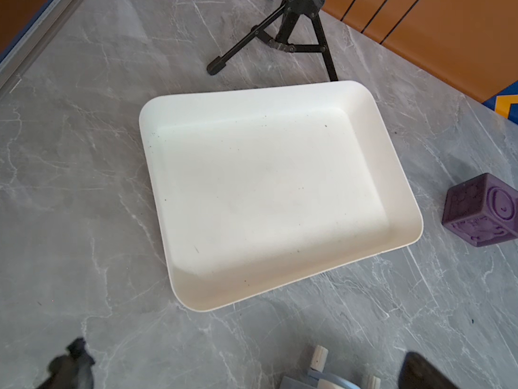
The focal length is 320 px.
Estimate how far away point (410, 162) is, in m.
0.420
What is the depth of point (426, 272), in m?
0.373
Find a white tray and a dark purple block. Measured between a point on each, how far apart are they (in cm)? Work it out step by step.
White tray: pixel (282, 192), depth ~ 35.0 cm
Dark purple block: pixel (483, 205), depth ~ 36.0 cm
Gap in the image plane ~ 23.1 cm
Depth gap = 36.0 - 35.0 = 1.0 cm
Total distance = sqrt(gap in the image plane**2 + depth gap**2) = sqrt(23.1**2 + 1.0**2) = 23.1 cm
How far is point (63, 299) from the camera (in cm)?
26.2
